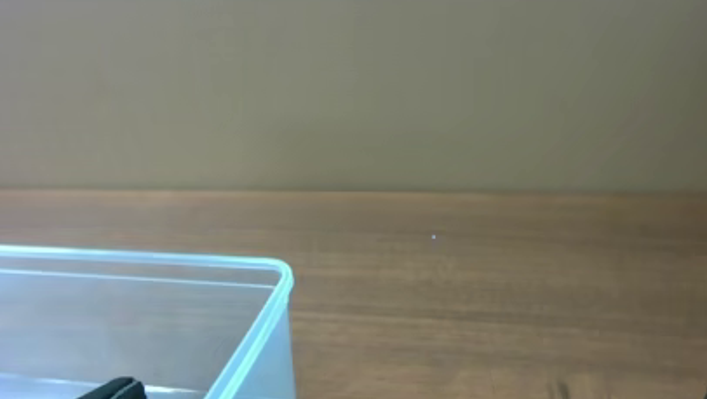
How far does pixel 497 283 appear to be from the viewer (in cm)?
45.8

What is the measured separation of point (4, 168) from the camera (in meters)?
0.768

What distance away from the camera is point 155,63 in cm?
65.9

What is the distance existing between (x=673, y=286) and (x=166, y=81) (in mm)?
561

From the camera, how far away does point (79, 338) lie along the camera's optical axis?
38.4 centimetres

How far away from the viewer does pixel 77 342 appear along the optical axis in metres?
0.386

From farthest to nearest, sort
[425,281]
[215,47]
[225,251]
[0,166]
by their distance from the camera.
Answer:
[0,166]
[215,47]
[225,251]
[425,281]

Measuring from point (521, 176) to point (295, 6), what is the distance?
30.3 cm

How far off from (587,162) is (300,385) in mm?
395

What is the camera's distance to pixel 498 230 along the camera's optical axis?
540 millimetres

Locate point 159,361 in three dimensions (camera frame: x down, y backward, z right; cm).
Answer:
(10.3, -37.6, -12.1)

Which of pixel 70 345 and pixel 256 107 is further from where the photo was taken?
pixel 256 107

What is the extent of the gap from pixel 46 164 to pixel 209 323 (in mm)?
509

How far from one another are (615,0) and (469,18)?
0.468ft

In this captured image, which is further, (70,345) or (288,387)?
(70,345)

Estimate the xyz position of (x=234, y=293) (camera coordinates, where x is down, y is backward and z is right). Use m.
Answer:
(0.054, -0.335, -0.067)

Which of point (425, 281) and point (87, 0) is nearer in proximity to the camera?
point (425, 281)

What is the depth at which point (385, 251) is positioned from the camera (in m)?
0.527

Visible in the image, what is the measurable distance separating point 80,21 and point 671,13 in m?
0.620

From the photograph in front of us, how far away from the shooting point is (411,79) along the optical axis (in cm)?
59.9

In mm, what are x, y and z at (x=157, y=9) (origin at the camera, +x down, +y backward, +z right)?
(-202, -631, -205)

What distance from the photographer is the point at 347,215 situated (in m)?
0.606

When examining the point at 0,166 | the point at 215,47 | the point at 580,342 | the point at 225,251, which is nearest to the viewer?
the point at 580,342
